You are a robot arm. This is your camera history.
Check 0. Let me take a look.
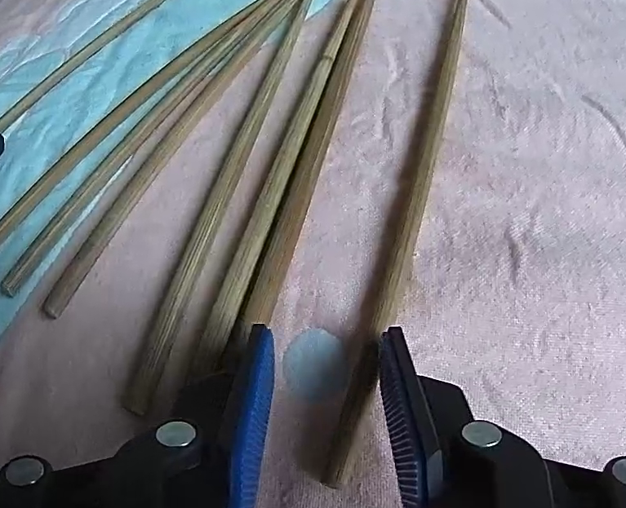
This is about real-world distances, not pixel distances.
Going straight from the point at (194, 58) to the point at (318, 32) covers 63mm.
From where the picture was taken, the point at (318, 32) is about 232mm away.
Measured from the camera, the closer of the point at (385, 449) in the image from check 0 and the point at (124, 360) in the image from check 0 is the point at (385, 449) in the image from check 0.
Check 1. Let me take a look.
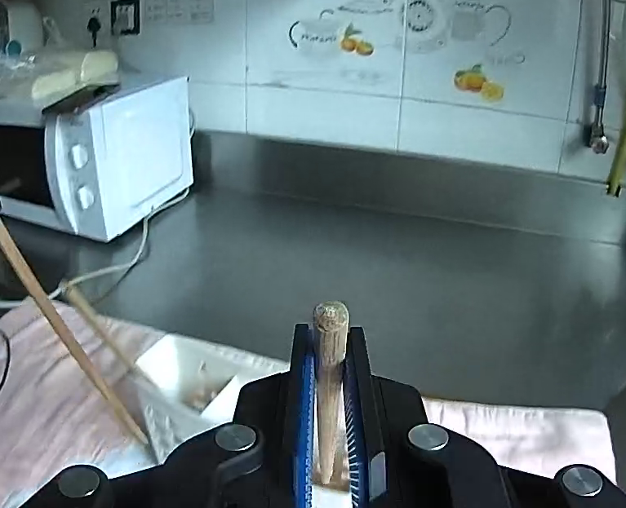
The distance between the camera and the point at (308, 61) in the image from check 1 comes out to 954mm.
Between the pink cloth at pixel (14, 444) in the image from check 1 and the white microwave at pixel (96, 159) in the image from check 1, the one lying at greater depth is the white microwave.
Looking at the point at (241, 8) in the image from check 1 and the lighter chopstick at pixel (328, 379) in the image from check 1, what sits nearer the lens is the lighter chopstick at pixel (328, 379) in the image from check 1.
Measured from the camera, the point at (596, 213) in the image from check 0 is 151mm away.
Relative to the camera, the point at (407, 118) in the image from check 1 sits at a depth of 951mm.
